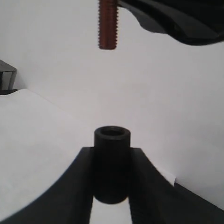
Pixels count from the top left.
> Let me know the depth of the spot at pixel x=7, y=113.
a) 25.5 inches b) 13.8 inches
a
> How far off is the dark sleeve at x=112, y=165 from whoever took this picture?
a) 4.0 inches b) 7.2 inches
a
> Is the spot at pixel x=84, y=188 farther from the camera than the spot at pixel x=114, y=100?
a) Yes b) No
b
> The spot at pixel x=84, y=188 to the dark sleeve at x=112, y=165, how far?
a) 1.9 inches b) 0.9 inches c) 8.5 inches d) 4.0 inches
b
